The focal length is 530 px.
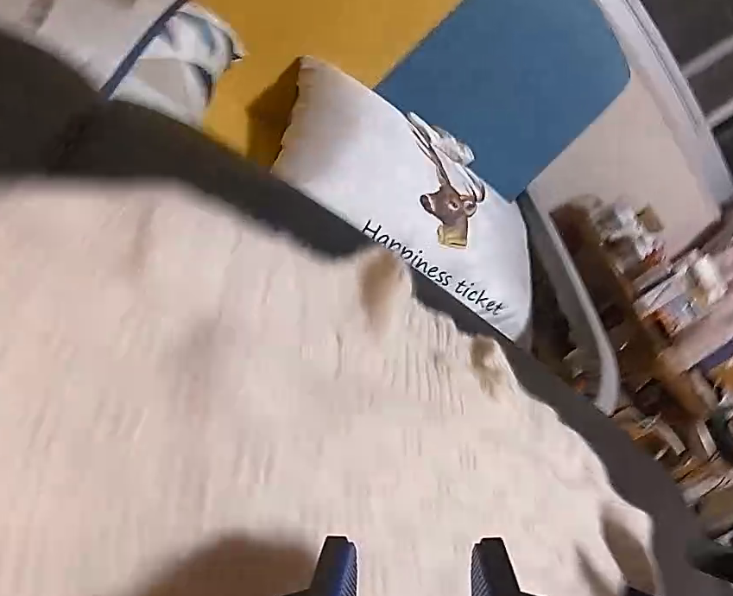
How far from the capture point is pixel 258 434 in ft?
0.513

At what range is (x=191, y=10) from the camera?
584mm

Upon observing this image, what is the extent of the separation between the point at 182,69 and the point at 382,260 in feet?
1.285

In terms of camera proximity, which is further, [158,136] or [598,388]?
[598,388]

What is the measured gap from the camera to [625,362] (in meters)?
1.142

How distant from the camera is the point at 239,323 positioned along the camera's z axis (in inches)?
7.17

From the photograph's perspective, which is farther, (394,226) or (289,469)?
(394,226)

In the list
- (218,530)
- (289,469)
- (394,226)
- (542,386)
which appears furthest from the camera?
(394,226)

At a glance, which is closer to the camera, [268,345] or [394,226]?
[268,345]

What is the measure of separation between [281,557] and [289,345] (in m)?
0.082

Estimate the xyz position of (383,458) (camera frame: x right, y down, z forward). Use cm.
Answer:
(0.6, 5.9, 19.2)

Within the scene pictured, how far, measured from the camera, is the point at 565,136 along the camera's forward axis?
37.75 inches

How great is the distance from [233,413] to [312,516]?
40 mm

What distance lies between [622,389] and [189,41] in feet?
3.943

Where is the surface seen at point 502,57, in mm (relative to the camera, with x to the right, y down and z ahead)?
(220, -424, 833)

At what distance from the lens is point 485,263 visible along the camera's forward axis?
797 millimetres

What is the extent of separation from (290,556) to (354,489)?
0.040m

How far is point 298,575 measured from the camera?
13.4cm

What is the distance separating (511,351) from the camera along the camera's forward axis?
0.445 meters

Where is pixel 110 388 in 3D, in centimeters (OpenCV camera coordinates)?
(-6.8, 2.1, 12.8)

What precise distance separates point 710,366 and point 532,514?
1958 mm

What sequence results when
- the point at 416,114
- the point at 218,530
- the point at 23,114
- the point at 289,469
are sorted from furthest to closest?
the point at 416,114 > the point at 23,114 > the point at 289,469 > the point at 218,530

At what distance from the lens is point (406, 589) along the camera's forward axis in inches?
6.46
